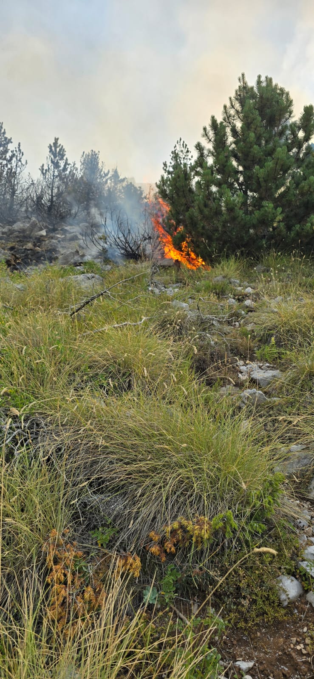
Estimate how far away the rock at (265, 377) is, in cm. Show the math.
Edge pixels: (249, 375), (282, 375)
True span: about 28.3 cm
Apparent span = 282 - 249 = 33 px
Focal length: about 380 px
Distance from the camera = focal length * true span / apparent span = 380 * 28.3 / 33 = 325.9 cm
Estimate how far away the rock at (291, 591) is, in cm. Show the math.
Edge pixels: (284, 575), (284, 606)
True span: about 14.5 cm
Apparent span = 606 - 575 = 31 px
Distance from the camera = focal length * true span / apparent span = 380 * 14.5 / 31 = 177.7 cm
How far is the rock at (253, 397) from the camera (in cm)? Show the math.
Edge pixels: (239, 397), (267, 399)
True span: about 22.1 cm
Apparent span = sqrt((267 - 239)^2 + (399 - 397)^2) = 28 px
Distance from the camera = focal length * true span / apparent span = 380 * 22.1 / 28 = 299.9 cm
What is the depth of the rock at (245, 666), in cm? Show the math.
Edge pixels: (234, 664), (253, 665)
True span: about 7.6 cm
Apparent span = sqrt((253 - 234)^2 + (665 - 664)^2) = 19 px
Distance from the camera = focal length * true span / apparent span = 380 * 7.6 / 19 = 152.0 cm
